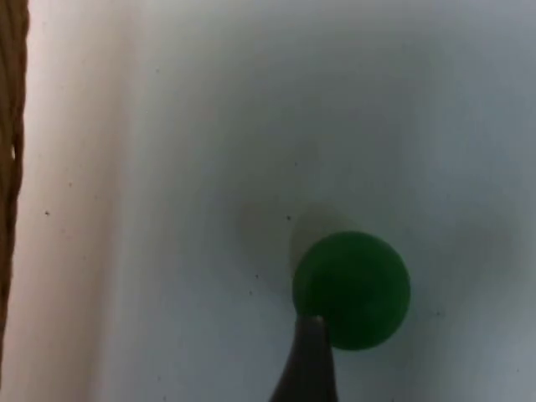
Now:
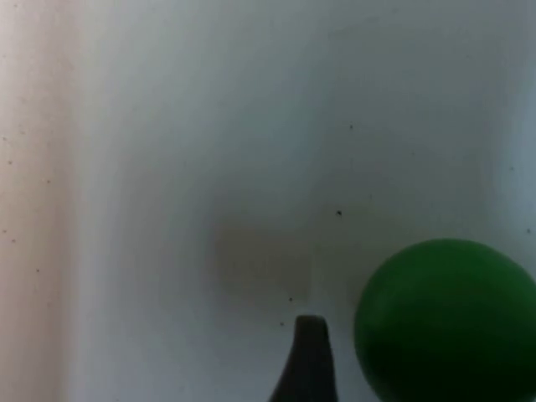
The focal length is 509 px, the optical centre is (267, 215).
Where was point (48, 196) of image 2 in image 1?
[95, 207]
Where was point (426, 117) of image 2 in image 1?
[343, 156]
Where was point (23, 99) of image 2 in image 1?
[81, 142]
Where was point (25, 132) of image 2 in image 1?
[81, 164]
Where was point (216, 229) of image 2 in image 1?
[208, 228]
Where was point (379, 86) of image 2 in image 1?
[313, 136]
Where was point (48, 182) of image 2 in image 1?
[96, 197]
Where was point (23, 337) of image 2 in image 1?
[73, 305]
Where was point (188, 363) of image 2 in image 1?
[188, 321]
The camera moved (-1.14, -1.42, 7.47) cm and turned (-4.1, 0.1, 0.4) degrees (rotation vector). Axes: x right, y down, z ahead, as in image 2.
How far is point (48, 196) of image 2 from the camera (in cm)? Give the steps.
In image 1: (95, 207)
Lens distortion: small
Corrected for the turn = (95, 207) rotated by (4.1, -0.1, -0.4) degrees = (93, 172)
Parallax in x = 93 - 48 = 45 px
Pixels from centre = 93 - 267 = -174 px
Depth = (focal length × move right - pixels from centre × move ahead) / parallax = (509 × (-1.14) - (-174) × 7.47) / 45 = (-580.26 - (-1299.78)) / 45 = 719.52 / 45 = 16.0 cm
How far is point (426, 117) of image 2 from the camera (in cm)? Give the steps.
In image 1: (343, 156)
Lens distortion: small
Corrected for the turn = (343, 156) rotated by (4.1, -0.1, -0.4) degrees = (342, 118)
Parallax in x = 342 - 426 = -84 px
Pixels from centre = 342 - 267 = 75 px
Depth = (focal length × move right - pixels from centre × move ahead) / parallax = (509 × (-1.14) - 75 × 7.47) / (-84) = (-580.26 - 560.25) / (-84) = -1140.51 / (-84) = 13.6 cm
